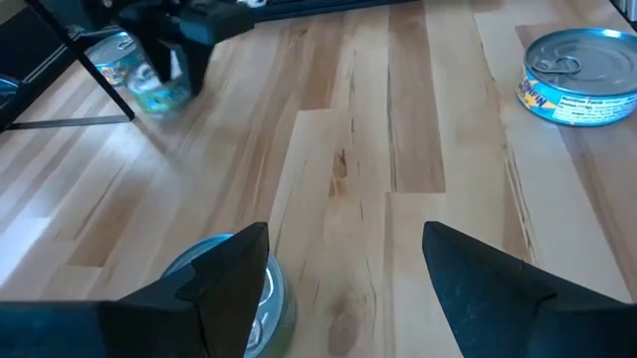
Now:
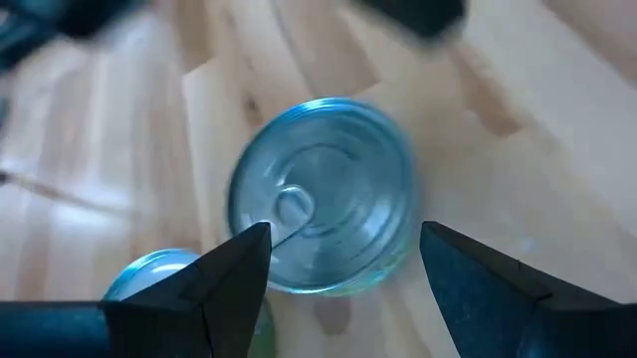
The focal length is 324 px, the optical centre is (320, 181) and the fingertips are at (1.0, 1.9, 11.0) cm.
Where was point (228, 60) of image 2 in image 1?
[339, 115]
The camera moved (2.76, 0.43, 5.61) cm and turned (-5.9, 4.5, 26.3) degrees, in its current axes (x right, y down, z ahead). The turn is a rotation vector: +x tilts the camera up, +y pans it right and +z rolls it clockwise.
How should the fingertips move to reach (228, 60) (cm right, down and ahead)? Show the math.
Match in image 1: (339, 115)
Lens distortion: small
Without the rotation = (339, 115) rotated by (5.9, -4.5, -26.3) degrees = (275, 85)
Shift in x = 275 - 228 = 47 px
Pixels from centre = 275 - 320 = -45 px
Depth = (focal length · move right - pixels from centre · move ahead) / shift = (324 · 2.76 - (-45) · 5.61) / 47 = (894.24 - (-252.45)) / 47 = 1146.69 / 47 = 24.4 cm
Right of the camera ≈ -7.0 cm
Down from the camera ≈ -9.3 cm
From the fingertips = (right, down, depth) - fingertips = (-7.0, -9.3, 24.4) - (1.0, 1.9, 11.0) = (-8.0, -11.2, 13.4) cm
Would the fingertips close on that exact spot? no
